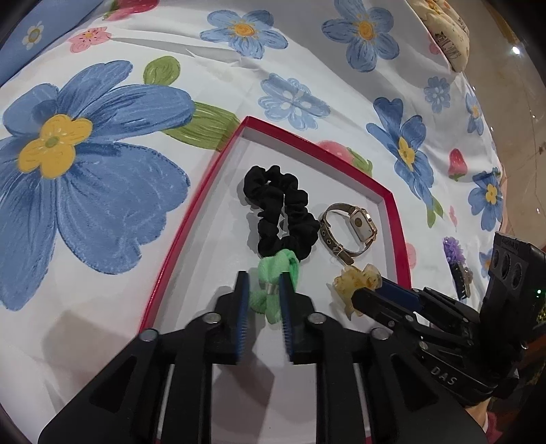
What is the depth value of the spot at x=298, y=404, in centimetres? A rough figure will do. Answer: 11 centimetres.
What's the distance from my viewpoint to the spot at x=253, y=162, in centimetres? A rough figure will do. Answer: 20 centimetres.
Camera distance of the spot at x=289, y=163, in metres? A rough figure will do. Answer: 0.22 metres.
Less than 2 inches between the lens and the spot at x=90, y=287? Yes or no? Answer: No.
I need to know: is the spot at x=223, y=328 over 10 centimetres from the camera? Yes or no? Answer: No.
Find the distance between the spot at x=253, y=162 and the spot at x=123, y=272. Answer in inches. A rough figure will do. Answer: 6 inches.
